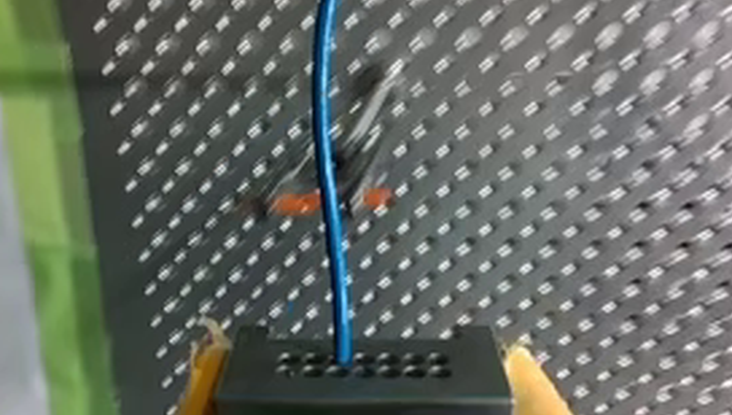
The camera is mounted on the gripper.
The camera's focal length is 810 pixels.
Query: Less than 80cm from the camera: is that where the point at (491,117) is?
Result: Yes.
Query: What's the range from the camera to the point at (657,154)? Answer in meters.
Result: 0.374m.
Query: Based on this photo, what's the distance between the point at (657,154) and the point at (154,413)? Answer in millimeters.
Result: 309mm.
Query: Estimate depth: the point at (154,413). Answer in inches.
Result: 18.4in.
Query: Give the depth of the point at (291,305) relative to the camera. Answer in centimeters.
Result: 42.8cm.
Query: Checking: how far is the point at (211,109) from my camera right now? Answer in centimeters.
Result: 39.5cm.
